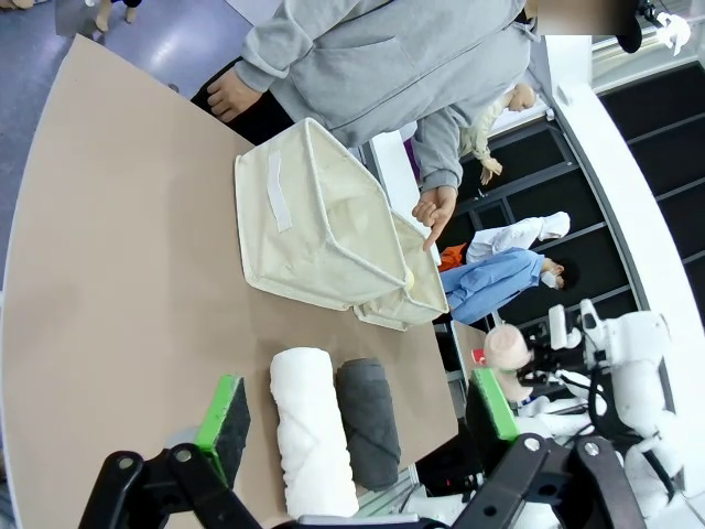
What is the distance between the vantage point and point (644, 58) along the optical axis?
10.223ft

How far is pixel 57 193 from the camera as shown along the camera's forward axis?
296 millimetres

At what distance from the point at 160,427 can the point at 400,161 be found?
170.8cm

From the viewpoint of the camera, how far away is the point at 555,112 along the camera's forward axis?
3913 mm

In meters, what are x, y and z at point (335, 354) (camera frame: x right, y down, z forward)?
(-0.028, 0.140, 0.658)

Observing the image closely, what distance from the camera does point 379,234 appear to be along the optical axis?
0.752m

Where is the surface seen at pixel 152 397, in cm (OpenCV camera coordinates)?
(-18.5, 11.8, 32.8)

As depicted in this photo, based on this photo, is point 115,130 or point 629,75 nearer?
point 115,130

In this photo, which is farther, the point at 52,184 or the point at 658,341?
the point at 658,341

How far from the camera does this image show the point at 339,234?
784mm

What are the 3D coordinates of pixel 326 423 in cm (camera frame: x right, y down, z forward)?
(-3.0, 18.0, 44.6)

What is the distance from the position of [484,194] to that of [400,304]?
4022 millimetres

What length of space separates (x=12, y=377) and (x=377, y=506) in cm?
86.0

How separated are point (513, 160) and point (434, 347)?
12.263 ft

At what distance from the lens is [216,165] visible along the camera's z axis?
537mm

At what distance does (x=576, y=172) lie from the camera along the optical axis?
12.626ft

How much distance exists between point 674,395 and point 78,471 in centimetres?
443.1

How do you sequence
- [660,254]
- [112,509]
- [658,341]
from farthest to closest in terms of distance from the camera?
1. [660,254]
2. [658,341]
3. [112,509]

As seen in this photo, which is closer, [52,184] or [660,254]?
[52,184]

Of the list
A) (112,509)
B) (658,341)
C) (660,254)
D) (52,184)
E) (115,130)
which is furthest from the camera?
(660,254)

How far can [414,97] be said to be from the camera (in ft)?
2.342

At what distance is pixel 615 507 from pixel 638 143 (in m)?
4.721

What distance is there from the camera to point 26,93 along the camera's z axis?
100.3 cm
